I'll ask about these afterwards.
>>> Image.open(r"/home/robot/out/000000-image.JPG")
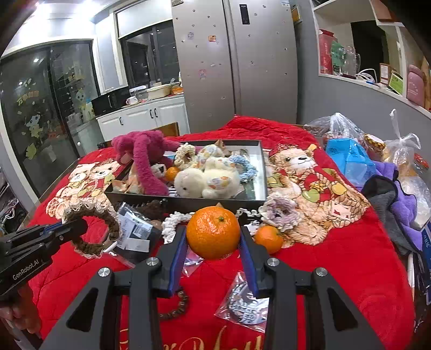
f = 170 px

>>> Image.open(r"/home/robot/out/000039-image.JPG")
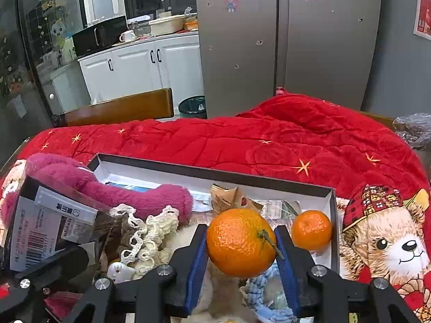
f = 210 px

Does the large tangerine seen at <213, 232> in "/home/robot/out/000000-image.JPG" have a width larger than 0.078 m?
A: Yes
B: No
B
